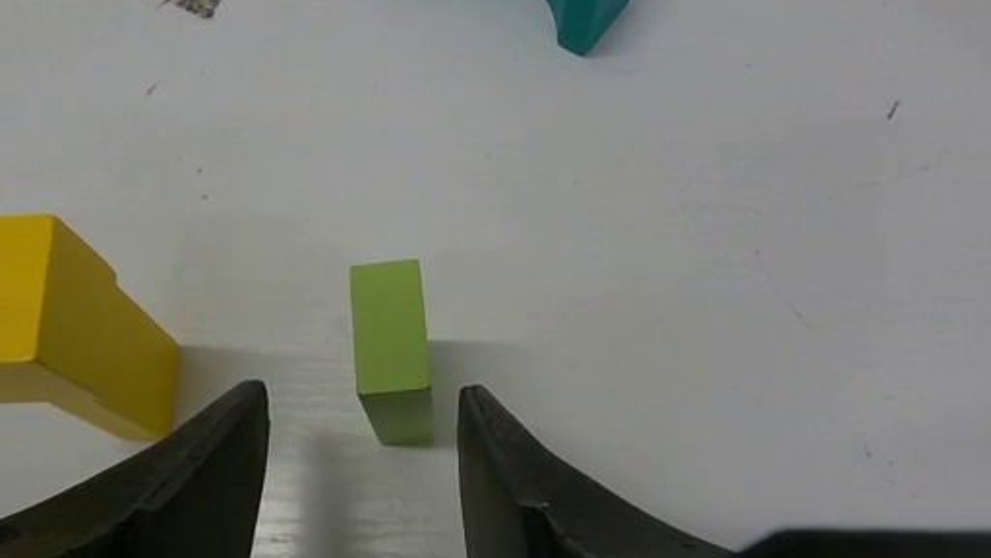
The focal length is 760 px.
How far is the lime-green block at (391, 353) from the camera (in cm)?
13.4
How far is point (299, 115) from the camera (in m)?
0.212
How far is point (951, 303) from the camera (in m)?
0.179
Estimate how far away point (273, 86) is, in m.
0.217
